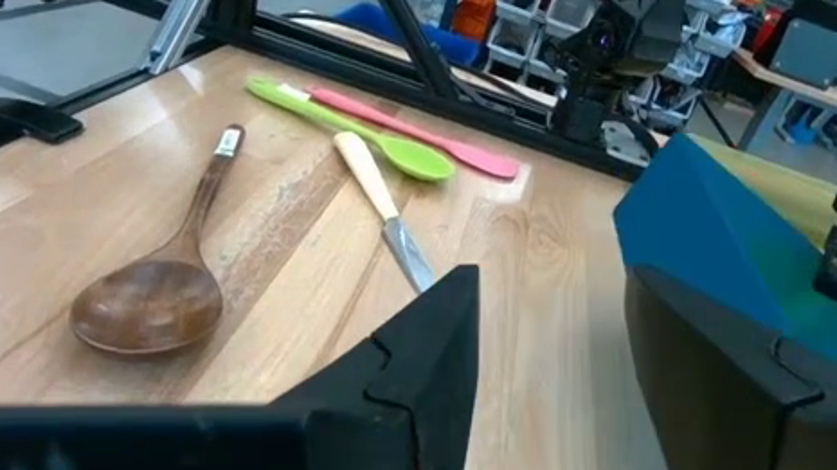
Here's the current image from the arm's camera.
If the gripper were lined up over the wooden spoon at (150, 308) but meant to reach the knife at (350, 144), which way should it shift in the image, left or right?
right
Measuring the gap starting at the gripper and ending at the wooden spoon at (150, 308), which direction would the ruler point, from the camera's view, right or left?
left
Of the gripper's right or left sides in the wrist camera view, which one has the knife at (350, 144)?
left
